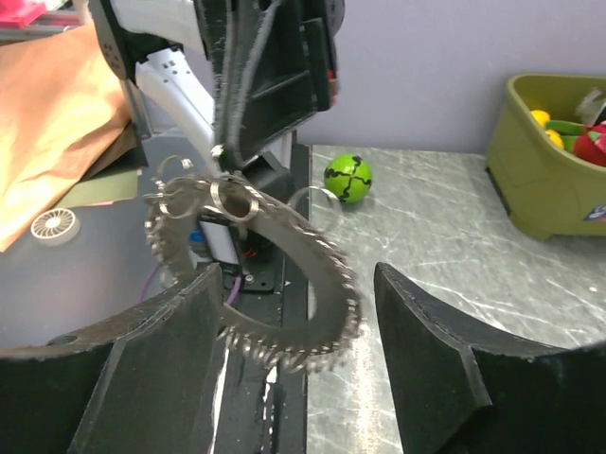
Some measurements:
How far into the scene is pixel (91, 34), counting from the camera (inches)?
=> 29.6
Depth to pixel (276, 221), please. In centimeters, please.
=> 17.2
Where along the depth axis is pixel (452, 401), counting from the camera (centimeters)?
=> 6.7
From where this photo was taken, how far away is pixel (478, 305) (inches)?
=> 20.9
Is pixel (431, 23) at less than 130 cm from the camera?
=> yes
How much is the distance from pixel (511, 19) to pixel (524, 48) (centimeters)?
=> 6.3
